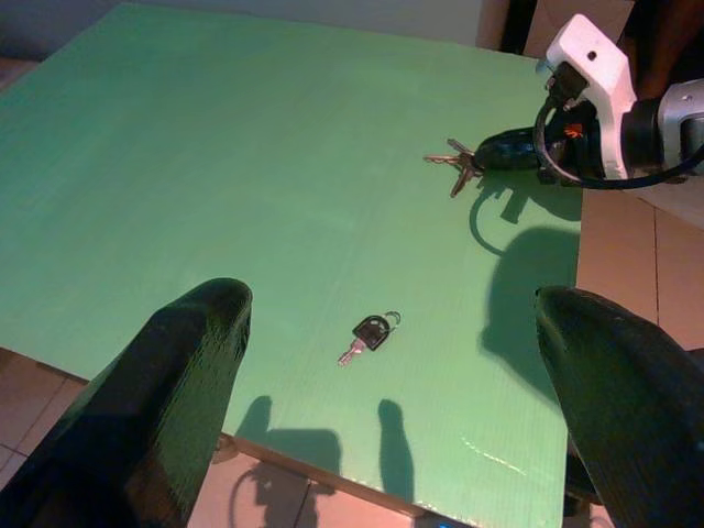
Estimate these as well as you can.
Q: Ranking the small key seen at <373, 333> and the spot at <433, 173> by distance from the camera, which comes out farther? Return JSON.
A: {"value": "spot at <433, 173>"}
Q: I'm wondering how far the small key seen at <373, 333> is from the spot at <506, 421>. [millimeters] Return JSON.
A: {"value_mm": 101}
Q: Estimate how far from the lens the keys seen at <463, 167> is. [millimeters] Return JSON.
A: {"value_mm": 395}
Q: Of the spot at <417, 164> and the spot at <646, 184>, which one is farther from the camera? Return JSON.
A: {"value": "spot at <417, 164>"}
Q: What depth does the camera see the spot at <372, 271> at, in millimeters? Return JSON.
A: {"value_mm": 338}
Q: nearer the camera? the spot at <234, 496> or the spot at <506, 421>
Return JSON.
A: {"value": "spot at <506, 421>"}
